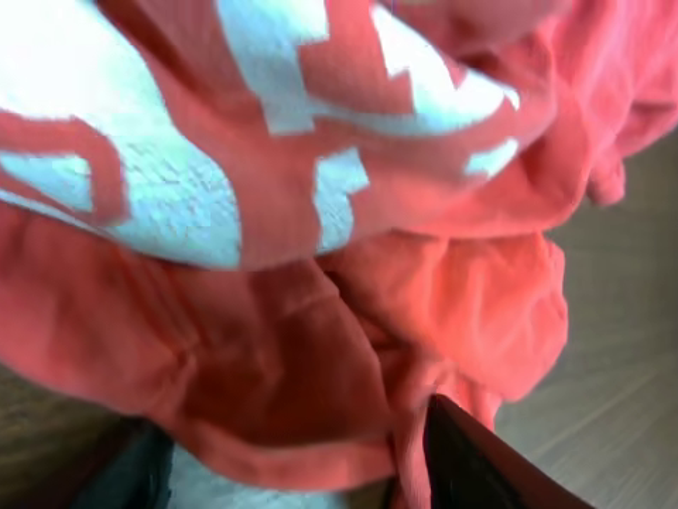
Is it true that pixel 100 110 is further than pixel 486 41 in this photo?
No

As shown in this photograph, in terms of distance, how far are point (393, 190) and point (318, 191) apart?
0.053 feet

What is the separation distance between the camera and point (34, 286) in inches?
2.96

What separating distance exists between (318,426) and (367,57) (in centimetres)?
7.6

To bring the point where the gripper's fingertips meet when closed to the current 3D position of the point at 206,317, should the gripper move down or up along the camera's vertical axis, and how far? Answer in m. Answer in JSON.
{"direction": "up", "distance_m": 0.021}

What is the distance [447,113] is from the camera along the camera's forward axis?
0.082 meters

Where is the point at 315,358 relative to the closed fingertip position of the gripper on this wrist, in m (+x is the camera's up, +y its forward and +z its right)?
(0.011, 0.008, 0.003)

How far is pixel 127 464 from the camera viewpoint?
70mm

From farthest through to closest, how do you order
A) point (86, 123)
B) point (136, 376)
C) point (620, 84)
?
1. point (620, 84)
2. point (136, 376)
3. point (86, 123)

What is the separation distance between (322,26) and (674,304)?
470mm

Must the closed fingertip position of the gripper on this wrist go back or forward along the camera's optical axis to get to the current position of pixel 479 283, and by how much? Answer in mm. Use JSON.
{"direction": "forward", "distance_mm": 41}

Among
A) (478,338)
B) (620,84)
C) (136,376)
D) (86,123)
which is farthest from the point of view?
(620,84)

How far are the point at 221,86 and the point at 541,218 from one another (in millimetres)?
109

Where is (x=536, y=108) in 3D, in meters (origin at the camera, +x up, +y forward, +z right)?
(0.032, 0.104, 0.043)

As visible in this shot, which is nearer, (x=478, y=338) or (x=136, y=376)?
(x=136, y=376)

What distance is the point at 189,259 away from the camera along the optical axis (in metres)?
0.080

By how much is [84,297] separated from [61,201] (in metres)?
0.023

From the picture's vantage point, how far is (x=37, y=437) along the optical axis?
3.20 inches

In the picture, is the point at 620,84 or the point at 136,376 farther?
the point at 620,84

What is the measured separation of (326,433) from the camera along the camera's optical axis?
10.3 centimetres

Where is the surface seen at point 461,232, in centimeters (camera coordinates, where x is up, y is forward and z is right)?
(0.6, 12.6, 3.3)

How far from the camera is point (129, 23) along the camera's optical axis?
0.058m

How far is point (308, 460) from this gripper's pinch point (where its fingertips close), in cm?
1.6

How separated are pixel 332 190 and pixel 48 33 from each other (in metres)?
0.047

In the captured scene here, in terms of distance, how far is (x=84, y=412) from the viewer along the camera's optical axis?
0.287ft

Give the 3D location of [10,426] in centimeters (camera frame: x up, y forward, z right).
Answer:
(-3.2, 7.9, -6.0)

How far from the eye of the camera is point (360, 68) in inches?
2.74
